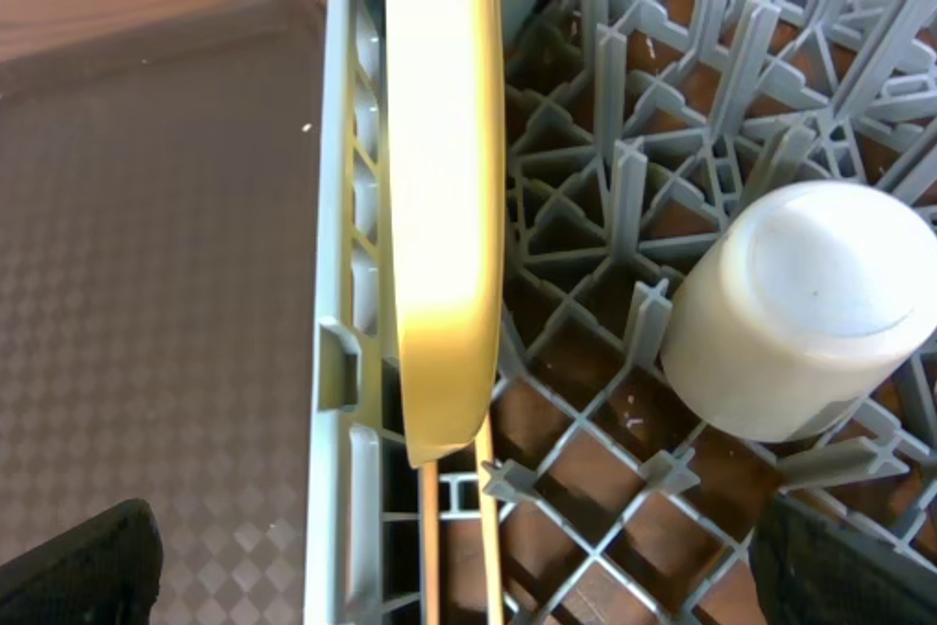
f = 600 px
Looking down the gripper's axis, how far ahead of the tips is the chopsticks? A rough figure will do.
Approximately 12 centimeters
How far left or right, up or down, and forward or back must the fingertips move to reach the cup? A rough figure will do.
10 centimeters to the right, then 1 centimeter up, then 8 centimeters forward
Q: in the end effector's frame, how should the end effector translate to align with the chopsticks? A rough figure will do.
1 centimeter to the left, then 12 centimeters down
